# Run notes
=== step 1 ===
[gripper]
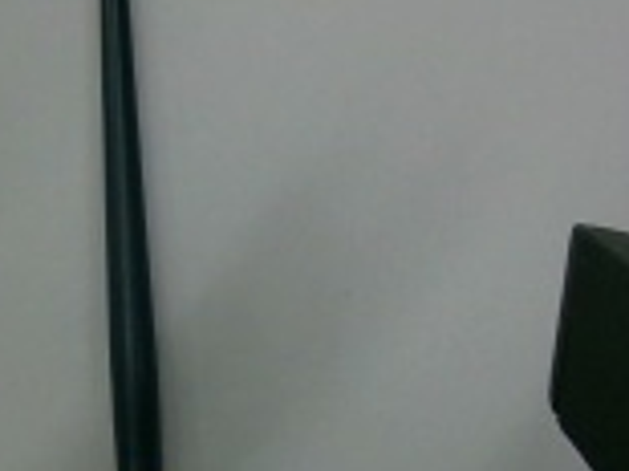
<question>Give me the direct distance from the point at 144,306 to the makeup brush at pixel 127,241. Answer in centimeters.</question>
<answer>1.2 cm.</answer>
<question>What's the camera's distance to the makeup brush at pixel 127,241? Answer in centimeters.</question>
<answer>15.0 cm.</answer>
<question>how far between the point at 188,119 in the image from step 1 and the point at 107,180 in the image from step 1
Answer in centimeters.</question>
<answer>1.9 cm.</answer>
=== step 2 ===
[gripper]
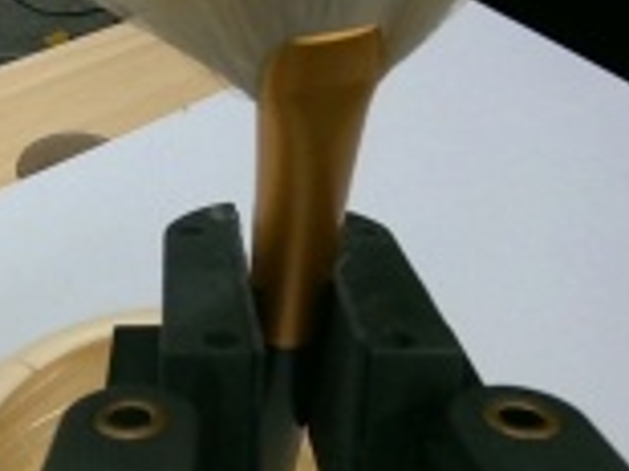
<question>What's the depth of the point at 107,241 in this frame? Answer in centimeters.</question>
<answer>32.1 cm.</answer>
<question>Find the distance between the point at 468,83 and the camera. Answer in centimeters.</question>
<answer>43.9 cm.</answer>
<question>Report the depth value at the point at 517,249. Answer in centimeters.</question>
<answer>35.7 cm.</answer>
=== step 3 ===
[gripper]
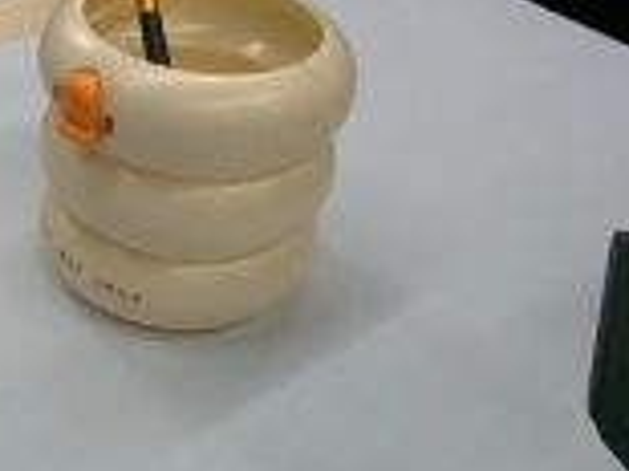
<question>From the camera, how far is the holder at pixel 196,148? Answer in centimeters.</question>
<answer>25.2 cm.</answer>
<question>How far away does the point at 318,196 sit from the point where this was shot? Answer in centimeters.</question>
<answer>29.9 cm.</answer>
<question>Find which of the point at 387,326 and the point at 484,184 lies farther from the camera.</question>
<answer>The point at 484,184.</answer>
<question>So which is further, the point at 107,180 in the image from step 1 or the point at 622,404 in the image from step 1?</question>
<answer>The point at 107,180 in the image from step 1.</answer>
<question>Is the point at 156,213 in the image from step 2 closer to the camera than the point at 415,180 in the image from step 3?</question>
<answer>Yep.</answer>
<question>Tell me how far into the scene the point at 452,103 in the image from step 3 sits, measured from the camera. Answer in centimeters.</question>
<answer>47.6 cm.</answer>
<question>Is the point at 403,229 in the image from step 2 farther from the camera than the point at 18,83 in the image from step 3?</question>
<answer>Nope.</answer>
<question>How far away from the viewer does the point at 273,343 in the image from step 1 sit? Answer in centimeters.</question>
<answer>15.0 cm.</answer>
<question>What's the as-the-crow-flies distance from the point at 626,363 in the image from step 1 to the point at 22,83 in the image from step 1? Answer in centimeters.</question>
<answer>11.4 cm.</answer>
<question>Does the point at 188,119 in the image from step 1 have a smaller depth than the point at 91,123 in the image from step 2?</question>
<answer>Yep.</answer>
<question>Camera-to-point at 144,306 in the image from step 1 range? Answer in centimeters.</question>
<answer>14.8 cm.</answer>
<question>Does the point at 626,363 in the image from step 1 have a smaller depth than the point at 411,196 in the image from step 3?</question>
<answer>Yep.</answer>
